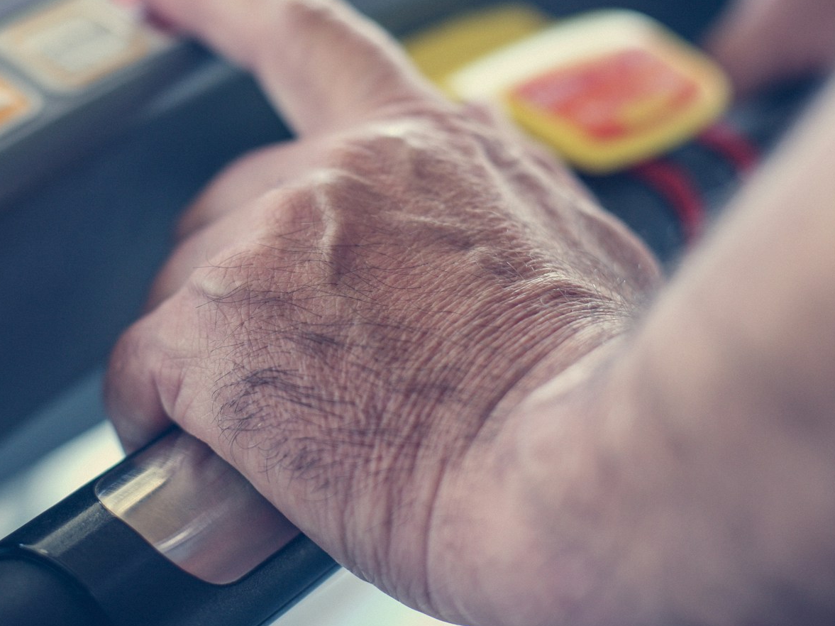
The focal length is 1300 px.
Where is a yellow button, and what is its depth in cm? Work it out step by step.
Pixel: (601, 89)
Opposite edges: (448, 79), (729, 95)
Span in pixels = sqrt((729 - 448)^2 + (95 - 79)^2) = 281 px
Actual span: about 8.0 cm
Depth = focal length * actual span / span in pixels = 1300 * 8.0 / 281 = 37.0 cm
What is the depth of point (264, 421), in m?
0.26
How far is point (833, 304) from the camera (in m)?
0.19
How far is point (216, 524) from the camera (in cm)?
26.1
